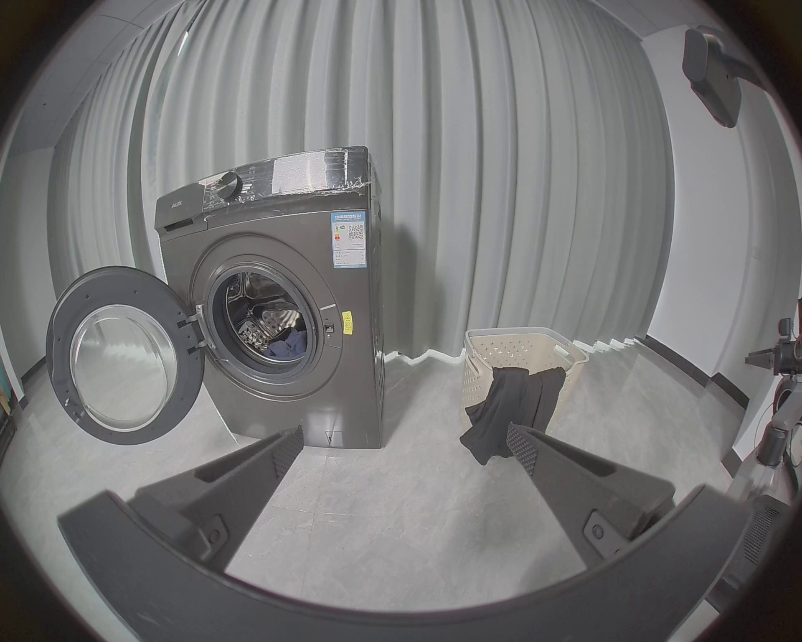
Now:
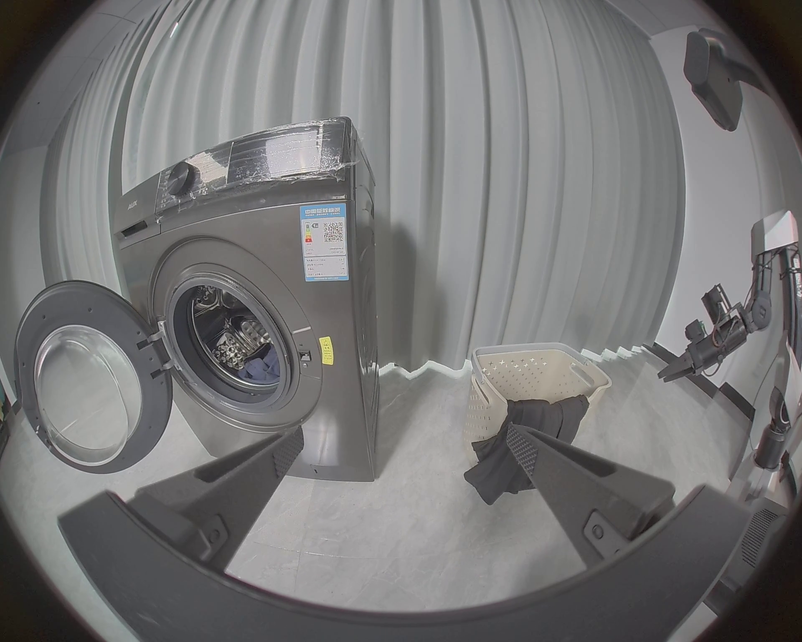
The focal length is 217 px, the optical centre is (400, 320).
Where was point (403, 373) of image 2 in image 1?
[406, 360]
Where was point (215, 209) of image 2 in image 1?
[261, 212]
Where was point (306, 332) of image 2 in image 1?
[331, 308]
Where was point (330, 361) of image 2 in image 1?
[349, 331]
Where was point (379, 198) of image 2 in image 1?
[384, 202]
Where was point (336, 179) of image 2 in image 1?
[358, 194]
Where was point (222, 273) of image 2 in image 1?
[262, 262]
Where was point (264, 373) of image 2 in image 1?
[287, 351]
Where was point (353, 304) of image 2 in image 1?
[369, 285]
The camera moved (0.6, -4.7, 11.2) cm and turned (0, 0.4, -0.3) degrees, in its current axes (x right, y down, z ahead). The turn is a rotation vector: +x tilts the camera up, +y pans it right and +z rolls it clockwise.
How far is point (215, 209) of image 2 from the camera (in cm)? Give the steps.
Same point in image 1: (261, 212)
Lens distortion: too large to triangulate
Depth ≈ 25.3 cm
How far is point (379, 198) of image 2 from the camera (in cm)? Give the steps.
Same point in image 1: (384, 202)
Lens distortion: too large to triangulate
Depth ≈ 77.4 cm
